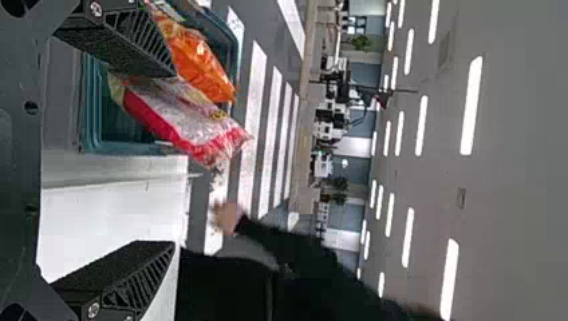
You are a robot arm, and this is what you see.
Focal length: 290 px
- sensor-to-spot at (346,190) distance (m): 14.79
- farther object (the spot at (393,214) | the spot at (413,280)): spot at (393,214)
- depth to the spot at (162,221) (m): 0.62
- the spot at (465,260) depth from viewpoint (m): 3.47
